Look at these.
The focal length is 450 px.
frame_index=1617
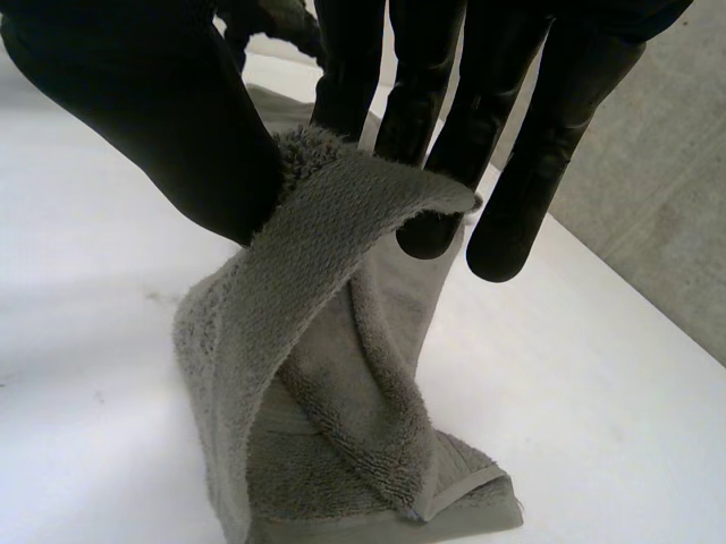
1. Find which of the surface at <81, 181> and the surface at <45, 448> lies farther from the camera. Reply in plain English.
The surface at <81, 181>, I'd say.
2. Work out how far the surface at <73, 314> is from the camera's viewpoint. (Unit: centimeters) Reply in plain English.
The surface at <73, 314> sits about 27.1cm away.
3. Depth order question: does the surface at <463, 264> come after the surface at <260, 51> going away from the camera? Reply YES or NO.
NO
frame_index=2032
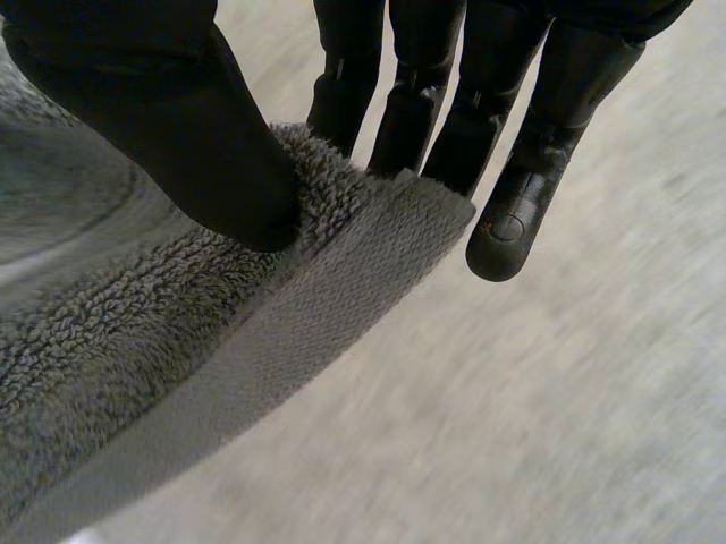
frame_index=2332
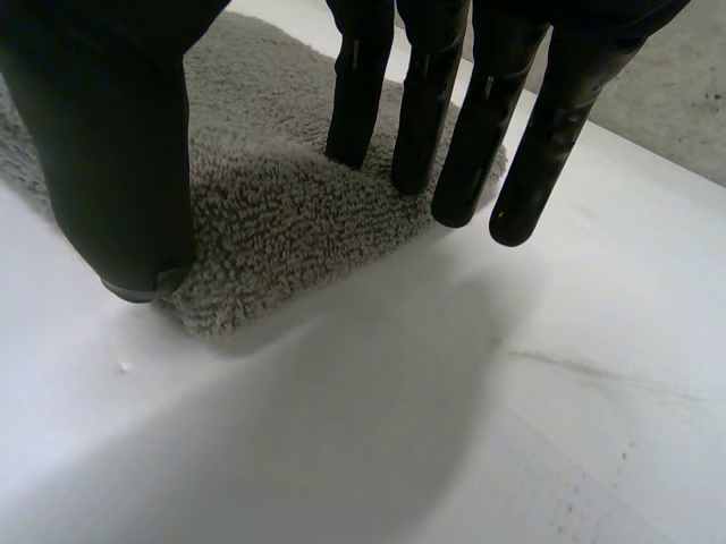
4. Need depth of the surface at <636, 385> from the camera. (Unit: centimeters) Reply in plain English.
16.2cm, roughly.
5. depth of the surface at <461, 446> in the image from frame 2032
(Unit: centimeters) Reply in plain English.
44.2cm or so.
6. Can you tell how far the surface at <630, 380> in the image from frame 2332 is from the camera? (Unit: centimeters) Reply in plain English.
16.3cm.
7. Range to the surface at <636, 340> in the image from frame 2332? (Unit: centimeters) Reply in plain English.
It's roughly 18.4cm from the lens.
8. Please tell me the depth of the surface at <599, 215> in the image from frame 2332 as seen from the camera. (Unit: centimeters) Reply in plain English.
Approximately 28.4cm.
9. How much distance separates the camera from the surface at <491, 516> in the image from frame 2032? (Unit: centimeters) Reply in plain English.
Approximately 43.7cm.
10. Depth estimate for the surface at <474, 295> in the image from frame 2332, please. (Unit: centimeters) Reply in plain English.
The camera is 17.3cm from the surface at <474, 295> in the image from frame 2332.
